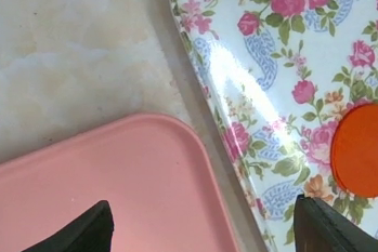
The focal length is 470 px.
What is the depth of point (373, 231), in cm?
32.1
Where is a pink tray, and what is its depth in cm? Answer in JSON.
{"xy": [160, 198], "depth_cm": 26.2}
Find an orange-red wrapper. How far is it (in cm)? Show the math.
Position in the image: (369, 150)
Edge pixels: (371, 103), (371, 197)
Size in the image = 197 - 103 = 94 px
Physical size ≈ 6.3 cm
Depth = focal length · physical size / size in the image = 470 · 6.3 / 94 = 31.5 cm
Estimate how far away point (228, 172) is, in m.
0.280
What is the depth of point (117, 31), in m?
0.245
